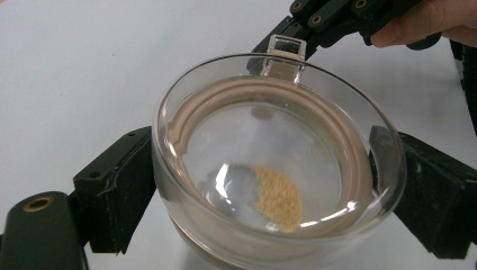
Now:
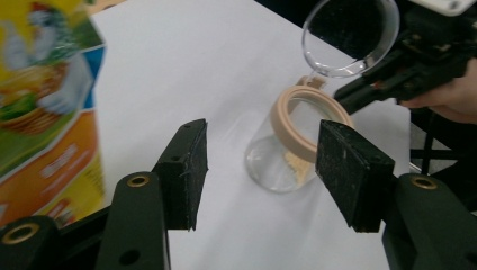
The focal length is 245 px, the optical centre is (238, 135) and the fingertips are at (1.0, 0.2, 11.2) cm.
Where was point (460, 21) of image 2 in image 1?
out of view
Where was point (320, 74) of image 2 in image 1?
[284, 51]
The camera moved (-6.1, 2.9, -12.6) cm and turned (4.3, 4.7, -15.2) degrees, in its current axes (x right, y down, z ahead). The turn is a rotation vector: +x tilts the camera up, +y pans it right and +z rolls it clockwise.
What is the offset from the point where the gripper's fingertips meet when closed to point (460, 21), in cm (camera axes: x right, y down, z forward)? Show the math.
In image 1: out of view, so can't triangulate
Depth: about 21.6 cm
Right of the camera = (x - centre x) * depth / focal length = (460 - 238) * 21.6 / 245 = 19.6 cm
Down from the camera = (y - centre y) * depth / focal length = (21 - 135) * 21.6 / 245 = -10.1 cm
Offset = (right, down, depth) - fingertips = (19.6, -10.1, 21.6) - (1.0, 0.2, 11.2) = (18.6, -10.3, 10.4) cm
Between the fingers? no
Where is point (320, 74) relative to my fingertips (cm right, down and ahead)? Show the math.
In image 1: (284, 51)
Lens distortion: small
With the camera's turn undone = (284, 51) rotated by (-4.3, -4.7, 15.2) degrees = (280, 84)
Parallax in x = 280 - 320 = -40 px
Pixels from centre = 280 - 238 = 42 px
Depth = (focal length * move right - pixels from centre * move ahead) / parallax = (245 * (-6.1) - 42 * (-12.6)) / (-40) = (-1494.5 - (-529.2)) / (-40) = -965.3 / (-40) = 24.1 cm
Right of the camera = (x - centre x) * depth / focal length = (320 - 238) * 24.1 / 245 = 8.1 cm
Down from the camera = (y - centre y) * depth / focal length = (74 - 135) * 24.1 / 245 = -6.0 cm
Offset = (right, down, depth) - fingertips = (8.1, -6.0, 24.1) - (1.0, 0.2, 11.2) = (7.1, -6.2, 12.9) cm
Between the fingers? no
